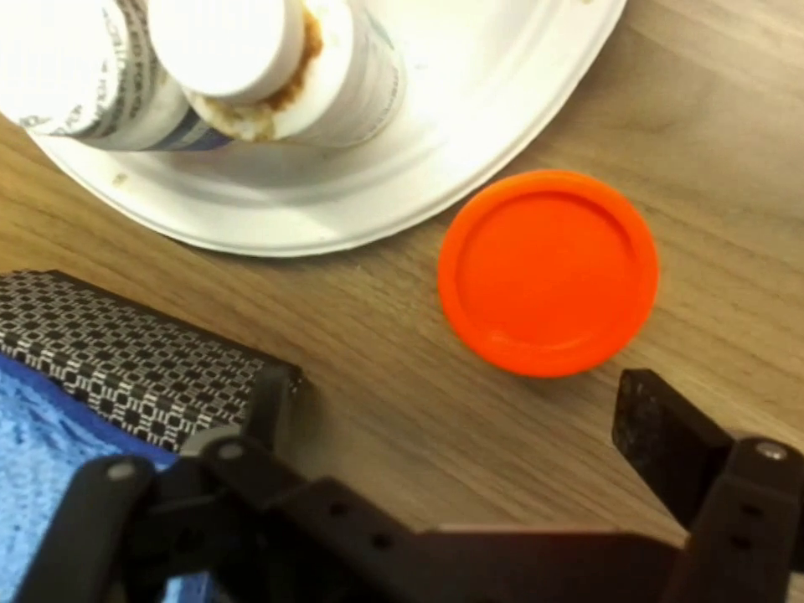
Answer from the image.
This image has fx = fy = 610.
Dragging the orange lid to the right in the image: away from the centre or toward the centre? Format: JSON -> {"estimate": "away from the centre"}
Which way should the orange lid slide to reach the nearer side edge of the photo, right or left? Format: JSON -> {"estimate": "right"}
